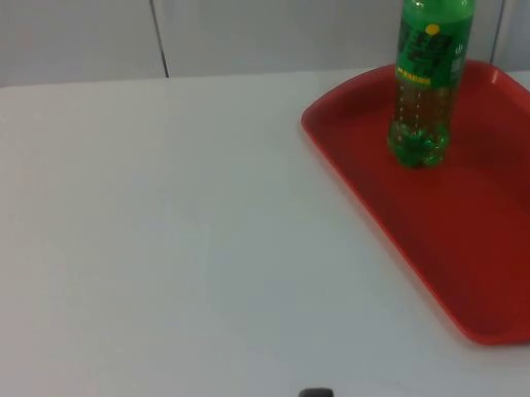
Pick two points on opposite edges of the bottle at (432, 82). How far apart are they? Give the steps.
Physical size ≈ 5.5 cm
Opposite edges: (397, 78), (457, 85)
Size in the image = √((457 − 397)² + (85 − 78)²) = 60 px
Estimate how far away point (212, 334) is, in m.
0.492
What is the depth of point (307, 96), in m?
0.725
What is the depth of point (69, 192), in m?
0.602
